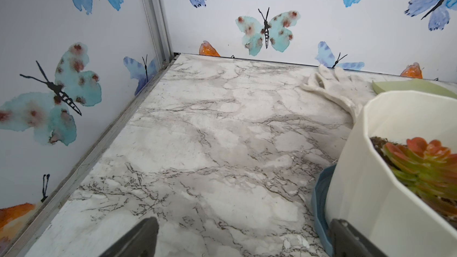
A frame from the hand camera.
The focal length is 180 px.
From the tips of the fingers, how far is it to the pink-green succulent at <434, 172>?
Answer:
approximately 145 mm
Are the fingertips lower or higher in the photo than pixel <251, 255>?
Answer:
higher
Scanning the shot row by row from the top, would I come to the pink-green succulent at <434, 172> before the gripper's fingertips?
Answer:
yes
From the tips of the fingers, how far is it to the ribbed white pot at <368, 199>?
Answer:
approximately 87 mm
